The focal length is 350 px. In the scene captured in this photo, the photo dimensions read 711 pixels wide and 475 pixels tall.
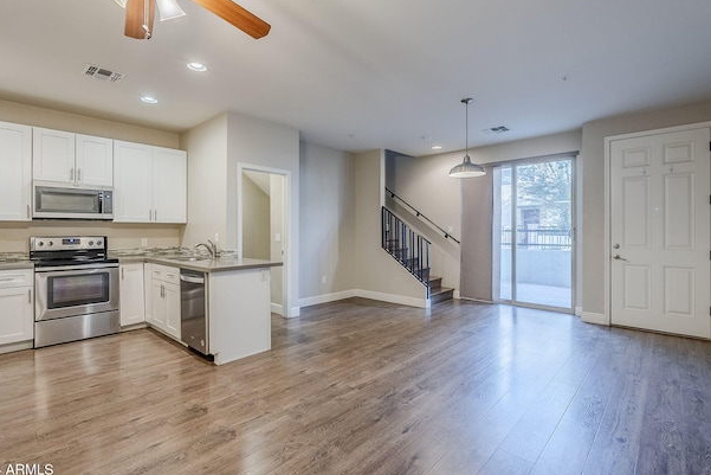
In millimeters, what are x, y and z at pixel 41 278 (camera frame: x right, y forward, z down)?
(-3441, 3744, 453)

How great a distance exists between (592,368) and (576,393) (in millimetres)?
691

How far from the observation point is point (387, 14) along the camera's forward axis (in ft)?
8.32

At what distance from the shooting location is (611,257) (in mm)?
4891

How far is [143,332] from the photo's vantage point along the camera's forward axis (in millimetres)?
4432

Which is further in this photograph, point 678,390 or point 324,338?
point 324,338

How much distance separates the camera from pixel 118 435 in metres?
2.18

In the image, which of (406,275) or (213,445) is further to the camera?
(406,275)

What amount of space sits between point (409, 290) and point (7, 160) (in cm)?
565

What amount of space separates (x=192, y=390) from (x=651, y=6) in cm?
442

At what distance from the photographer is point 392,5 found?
2.43 m

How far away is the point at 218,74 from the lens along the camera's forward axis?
339 cm

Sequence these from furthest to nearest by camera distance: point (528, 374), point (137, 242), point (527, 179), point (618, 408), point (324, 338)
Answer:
1. point (527, 179)
2. point (137, 242)
3. point (324, 338)
4. point (528, 374)
5. point (618, 408)

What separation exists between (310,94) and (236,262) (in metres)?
2.04

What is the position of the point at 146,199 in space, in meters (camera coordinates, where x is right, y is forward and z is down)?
(-2.93, 4.81, -0.53)

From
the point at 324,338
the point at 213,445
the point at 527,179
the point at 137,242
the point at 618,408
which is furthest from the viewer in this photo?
the point at 527,179

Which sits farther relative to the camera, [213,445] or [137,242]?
[137,242]

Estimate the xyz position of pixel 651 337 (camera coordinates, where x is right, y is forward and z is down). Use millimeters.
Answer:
(3639, 4408, 1225)

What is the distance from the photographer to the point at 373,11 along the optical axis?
2495mm

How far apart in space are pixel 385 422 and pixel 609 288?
419 centimetres

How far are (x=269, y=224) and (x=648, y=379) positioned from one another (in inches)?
208

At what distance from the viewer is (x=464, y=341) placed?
4.14m

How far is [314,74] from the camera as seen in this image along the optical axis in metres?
3.43
